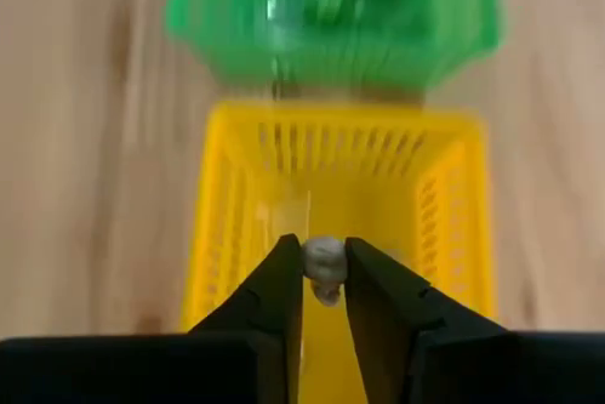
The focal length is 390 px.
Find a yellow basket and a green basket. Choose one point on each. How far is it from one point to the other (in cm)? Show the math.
Yellow basket: pixel (340, 171), depth: about 20.6 cm
Green basket: pixel (383, 27), depth: about 23.0 cm
Gap across the image: about 9.0 cm
Depth gap = 23.0 - 20.6 = 2.4 cm
Straight-line distance = sqrt(gap across the image^2 + depth gap^2) = sqrt(9.0^2 + 2.4^2) = 9.3 cm
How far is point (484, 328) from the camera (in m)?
0.060
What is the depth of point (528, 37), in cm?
23.5
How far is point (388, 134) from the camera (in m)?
0.173
